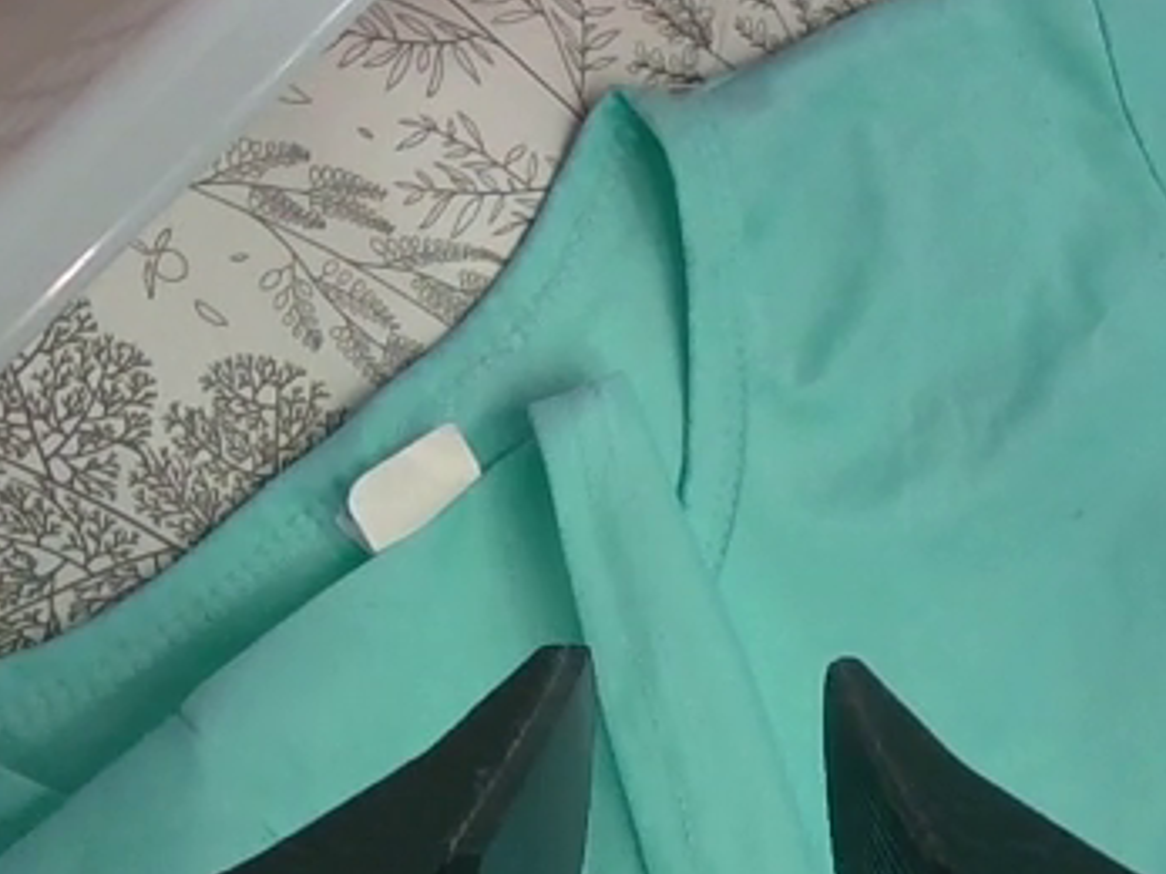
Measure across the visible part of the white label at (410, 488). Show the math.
True span ≈ 2.6 cm
Edges: (354, 526), (469, 450)
Span in pixels = √((469 - 354)² + (526 - 450)²) = 138 px
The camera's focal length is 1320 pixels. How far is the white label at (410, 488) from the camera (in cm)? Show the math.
Distance from the camera = focal length × true span / span in pixels = 1320 × 2.6 / 138 = 24.9 cm
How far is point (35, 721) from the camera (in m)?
0.227
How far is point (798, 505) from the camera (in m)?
0.302
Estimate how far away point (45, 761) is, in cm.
22.8
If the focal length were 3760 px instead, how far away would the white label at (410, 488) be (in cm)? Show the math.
Distance from the camera = focal length × true span / span in pixels = 3760 × 2.6 / 138 = 70.8 cm
